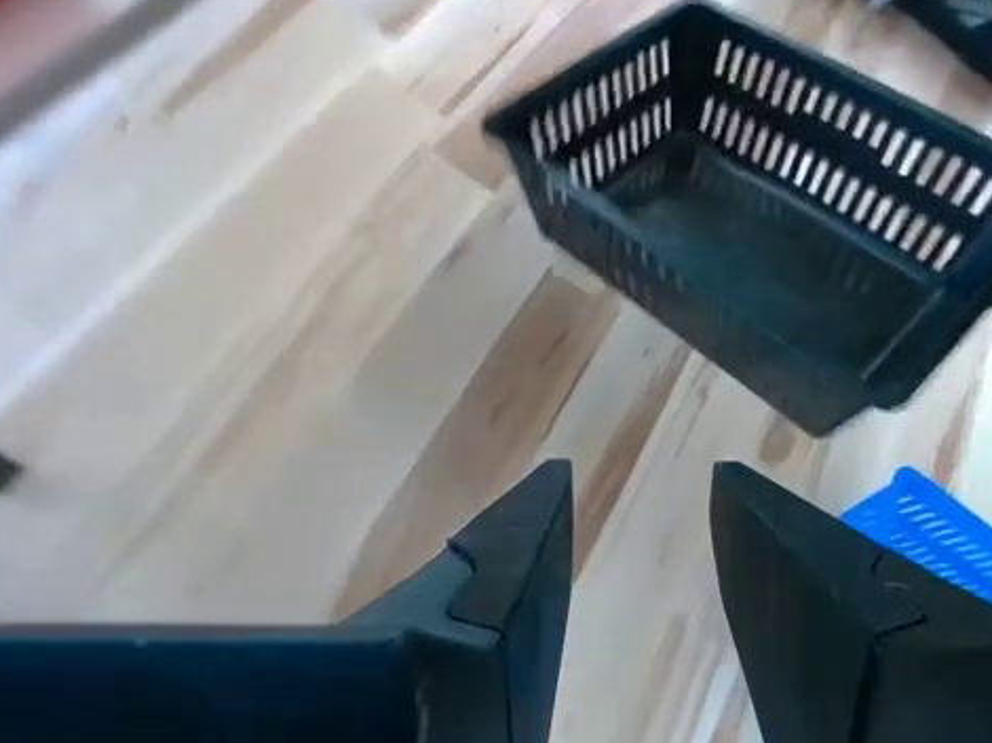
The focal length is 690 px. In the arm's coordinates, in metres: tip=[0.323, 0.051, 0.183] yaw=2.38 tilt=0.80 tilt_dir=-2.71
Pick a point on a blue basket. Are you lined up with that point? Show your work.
Blue basket: at (912, 518)
Where the gripper would land if it went straight down: (446, 592)
Error right in the picture ≈ 0.224 m
Error up in the picture ≈ 0.039 m
Picture right, in the arm's axes = (cos(yaw), sin(yaw)) = (cos(2.38), sin(2.38)) = (-0.724, 0.690)
Picture up, in the arm's axes = (-sin(yaw), cos(yaw)) = (-0.690, -0.724)
Move = error right × picture right + error up × picture up = 0.224 × (-0.724, 0.690) + 0.039 × (-0.690, -0.724) = (-0.189, 0.126) m
Target = tip + move = (0.323, 0.051) + (-0.189, 0.126) = (0.134, 0.177) m
Distance to move = √((-0.189)² + 0.126²) = 0.227 m
Lined up (within 0.02 m)? 0.227 ≥ 0.02, so no
